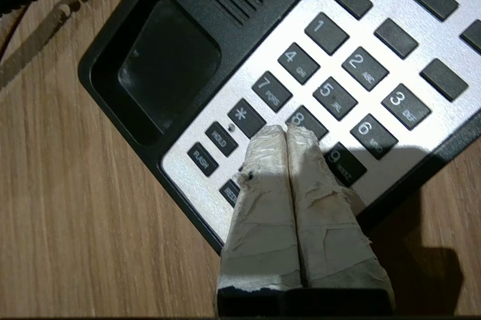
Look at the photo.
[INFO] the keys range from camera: 12.1cm
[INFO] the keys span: 1.4cm
